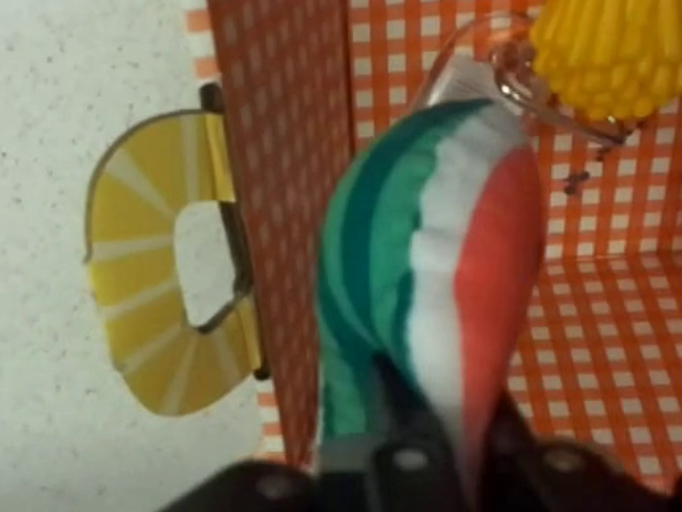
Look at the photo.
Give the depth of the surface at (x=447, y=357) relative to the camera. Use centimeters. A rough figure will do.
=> 15
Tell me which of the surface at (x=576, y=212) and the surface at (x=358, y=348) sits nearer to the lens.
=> surface at (x=358, y=348)
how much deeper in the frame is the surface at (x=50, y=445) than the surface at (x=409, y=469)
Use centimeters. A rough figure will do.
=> 28
